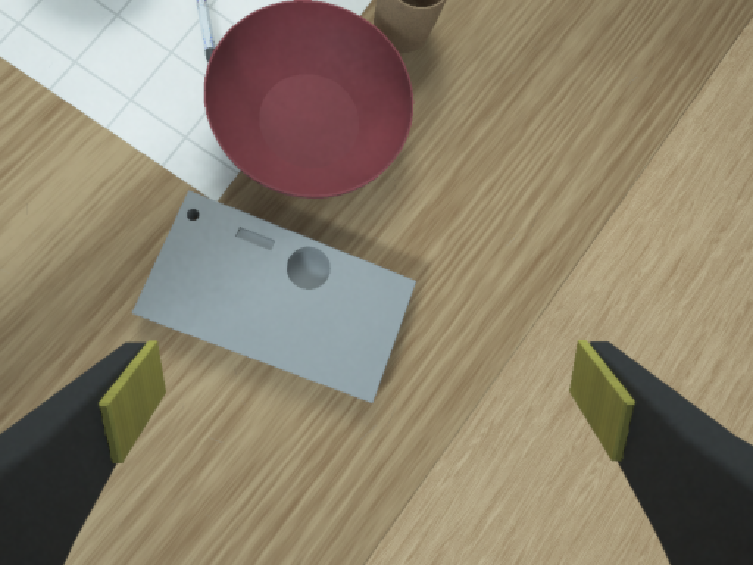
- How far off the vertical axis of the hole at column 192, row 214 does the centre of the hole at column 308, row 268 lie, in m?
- 0.10 meters
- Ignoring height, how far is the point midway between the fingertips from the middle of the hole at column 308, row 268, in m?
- 0.07 meters
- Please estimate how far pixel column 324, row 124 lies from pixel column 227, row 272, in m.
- 0.15 meters
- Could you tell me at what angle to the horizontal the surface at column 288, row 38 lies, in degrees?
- 44 deg
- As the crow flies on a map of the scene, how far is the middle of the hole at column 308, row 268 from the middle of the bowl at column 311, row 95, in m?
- 0.13 meters
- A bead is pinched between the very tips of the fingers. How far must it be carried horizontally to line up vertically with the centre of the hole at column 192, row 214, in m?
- 0.15 meters
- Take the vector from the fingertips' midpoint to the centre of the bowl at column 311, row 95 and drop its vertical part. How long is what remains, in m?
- 0.21 meters
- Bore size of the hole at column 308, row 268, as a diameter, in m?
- 0.03 meters
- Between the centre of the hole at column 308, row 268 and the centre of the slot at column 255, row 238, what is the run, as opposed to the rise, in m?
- 0.05 meters
